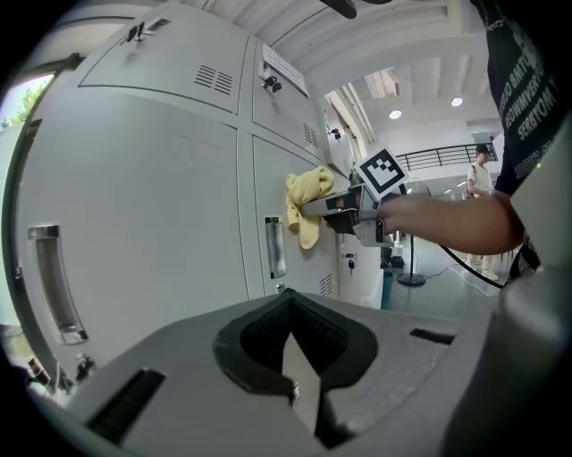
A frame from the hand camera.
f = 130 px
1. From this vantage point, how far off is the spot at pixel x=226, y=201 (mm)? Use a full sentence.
From where the picture was taken, the spot at pixel x=226, y=201 is about 173 millimetres away.
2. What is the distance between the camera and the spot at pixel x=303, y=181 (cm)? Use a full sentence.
From the lens, the spot at pixel x=303, y=181 is about 23.5 centimetres away.
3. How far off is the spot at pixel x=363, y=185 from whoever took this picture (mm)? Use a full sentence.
Seen from the camera, the spot at pixel x=363, y=185 lies at a depth of 181 millimetres.
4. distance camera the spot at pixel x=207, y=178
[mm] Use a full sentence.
Measured from the camera, the spot at pixel x=207, y=178 is 154 millimetres away.
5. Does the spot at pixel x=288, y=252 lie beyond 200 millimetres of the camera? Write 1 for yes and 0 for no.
1
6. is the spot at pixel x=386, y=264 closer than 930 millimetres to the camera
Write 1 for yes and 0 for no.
0
